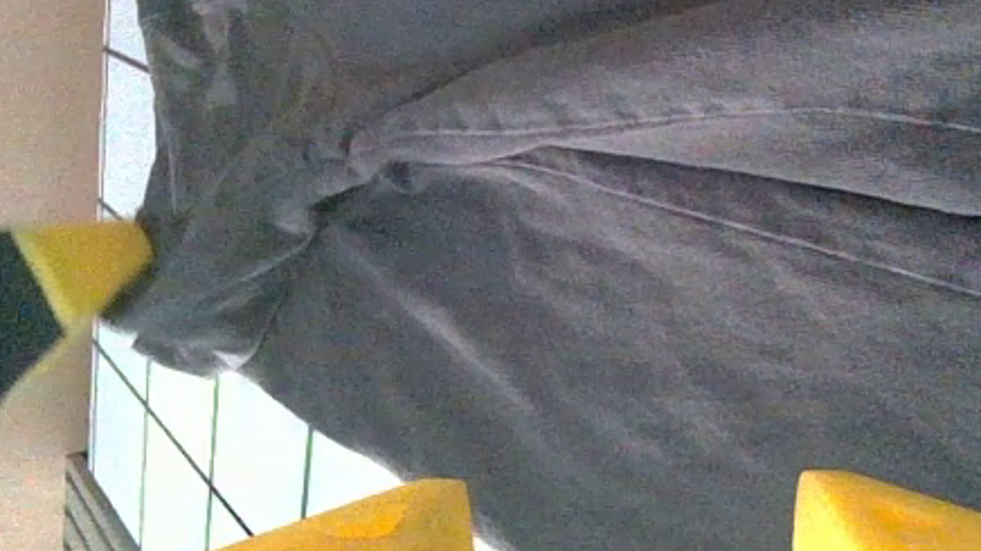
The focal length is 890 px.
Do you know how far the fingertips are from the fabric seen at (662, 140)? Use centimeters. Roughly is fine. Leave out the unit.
14
